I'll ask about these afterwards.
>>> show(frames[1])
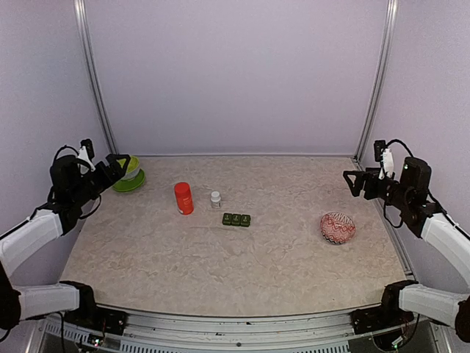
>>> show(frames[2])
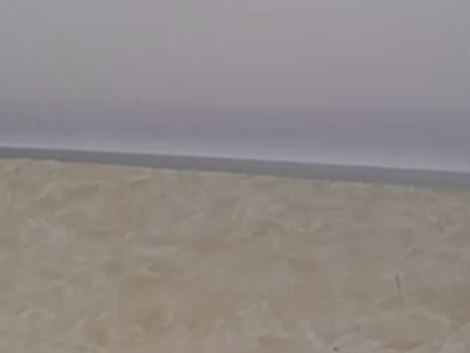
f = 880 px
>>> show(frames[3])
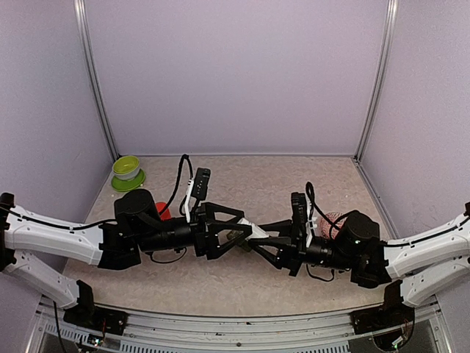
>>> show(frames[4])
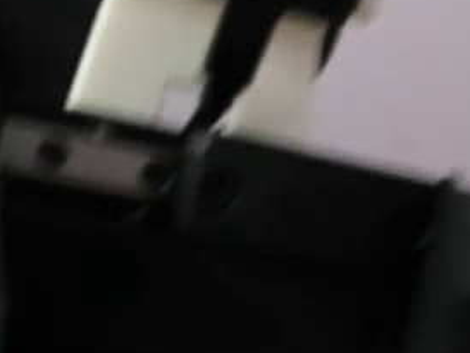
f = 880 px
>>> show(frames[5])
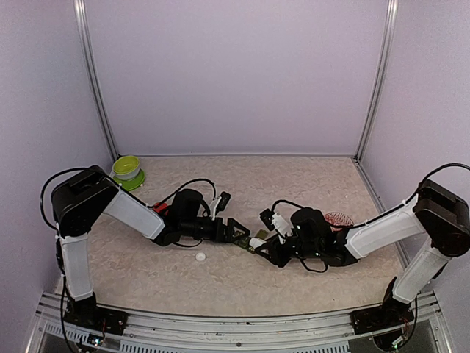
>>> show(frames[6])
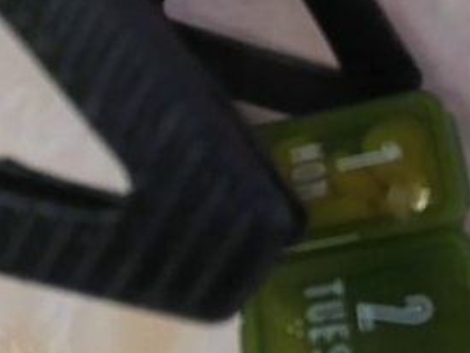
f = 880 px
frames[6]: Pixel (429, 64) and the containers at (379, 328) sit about 7.6 cm from each other.
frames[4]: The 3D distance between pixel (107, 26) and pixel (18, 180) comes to 3.5 cm.
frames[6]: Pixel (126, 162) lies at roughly 8.0 cm from the camera.
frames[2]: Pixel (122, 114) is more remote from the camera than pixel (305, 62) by 8.9 cm.
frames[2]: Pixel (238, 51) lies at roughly 58.7 cm from the camera.
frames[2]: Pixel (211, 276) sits 52.4 cm from the camera.
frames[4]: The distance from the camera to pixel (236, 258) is 16.5 cm.
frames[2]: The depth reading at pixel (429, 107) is 55.5 cm.
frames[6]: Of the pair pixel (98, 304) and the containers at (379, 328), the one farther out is pixel (98, 304).
